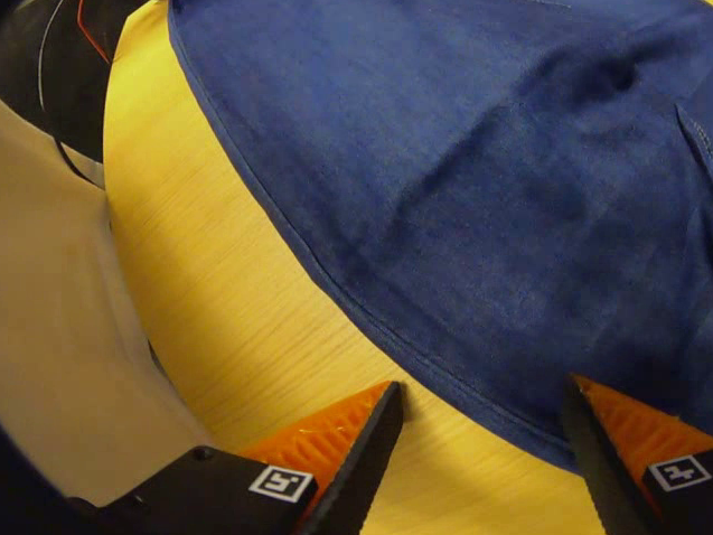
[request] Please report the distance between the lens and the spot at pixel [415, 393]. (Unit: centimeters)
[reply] Depth: 15.0 centimeters.
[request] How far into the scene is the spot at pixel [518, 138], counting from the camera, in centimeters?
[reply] I'd say 14.6 centimeters.
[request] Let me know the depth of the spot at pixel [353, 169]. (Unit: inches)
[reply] I'd say 6.7 inches.
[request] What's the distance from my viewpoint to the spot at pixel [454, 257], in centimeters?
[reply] About 15.1 centimeters.
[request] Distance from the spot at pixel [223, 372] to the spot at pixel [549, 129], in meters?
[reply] ~0.221 meters
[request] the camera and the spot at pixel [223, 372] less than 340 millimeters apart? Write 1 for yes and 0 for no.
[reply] 1
